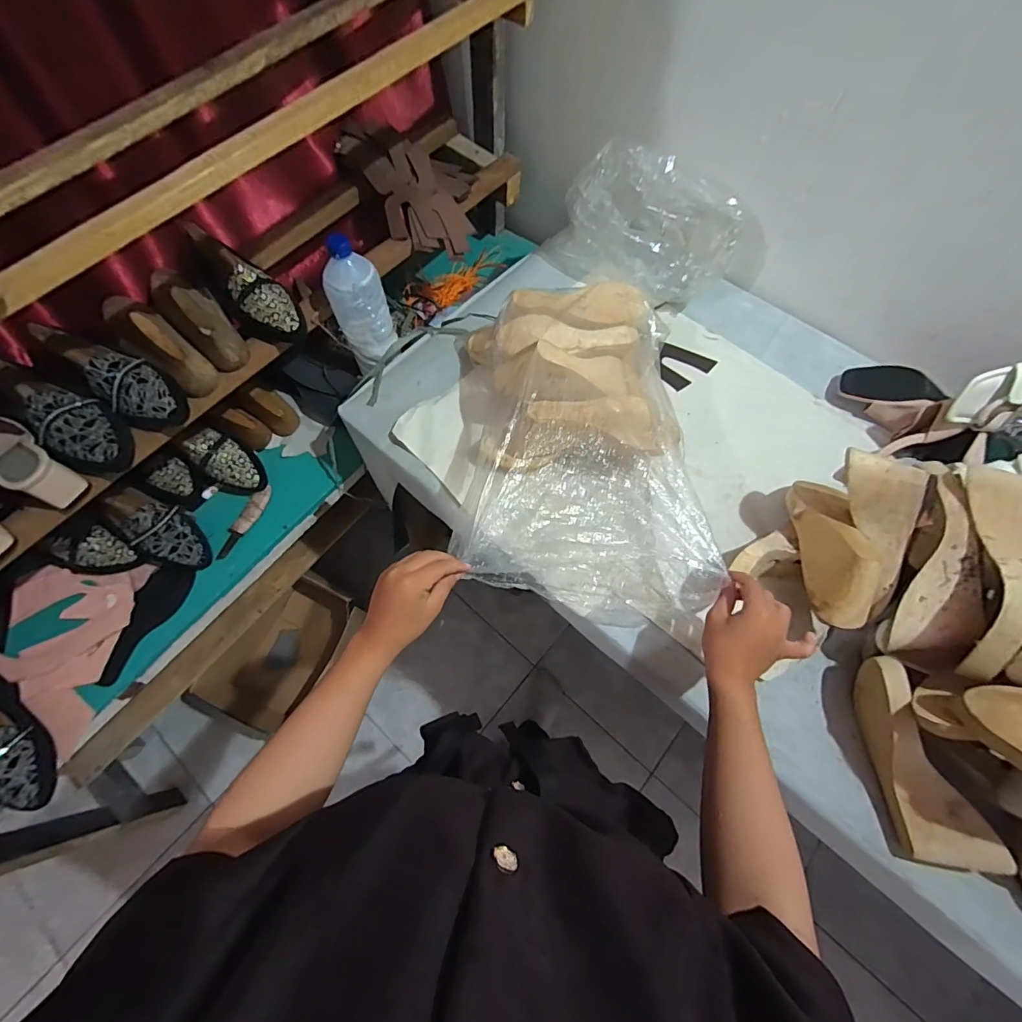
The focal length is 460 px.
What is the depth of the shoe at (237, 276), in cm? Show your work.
Edges: (193, 222), (287, 343)
Actual size across the view ≈ 23.6 cm
Apparent size = √((287 − 193)² + (343 − 222)²) = 153 px
Distance = focal length × actual size / apparent size = 460 × 23.6 / 153 = 71.0 cm
